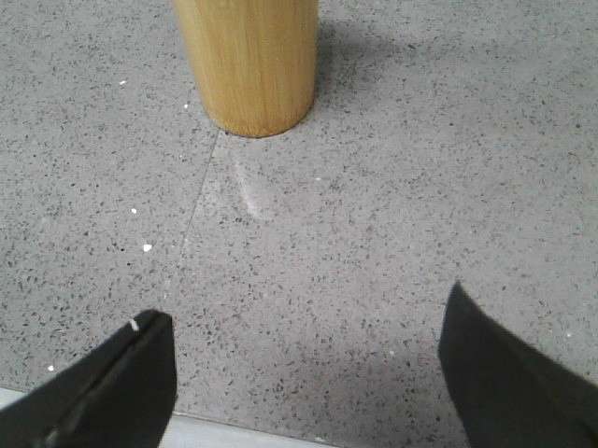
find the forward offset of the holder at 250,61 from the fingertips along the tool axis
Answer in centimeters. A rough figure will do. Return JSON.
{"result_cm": 17}
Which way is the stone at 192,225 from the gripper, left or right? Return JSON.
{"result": "left"}
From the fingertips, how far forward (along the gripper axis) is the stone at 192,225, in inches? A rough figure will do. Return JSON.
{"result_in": 6}
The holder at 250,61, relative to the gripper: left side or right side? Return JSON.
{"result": "left"}
